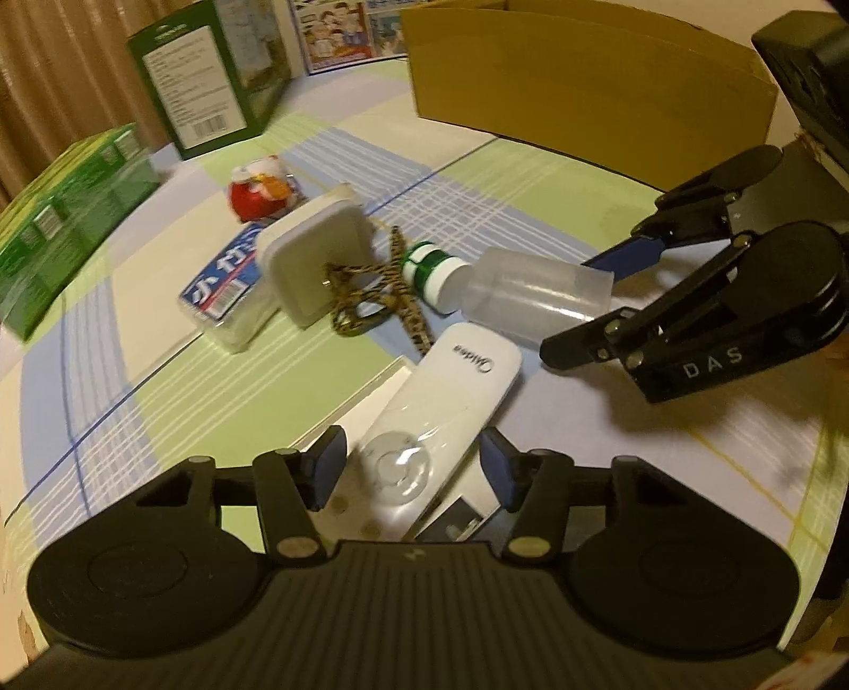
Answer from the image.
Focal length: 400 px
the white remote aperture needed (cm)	4.2
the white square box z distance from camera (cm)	21.3
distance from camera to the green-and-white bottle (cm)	21.0
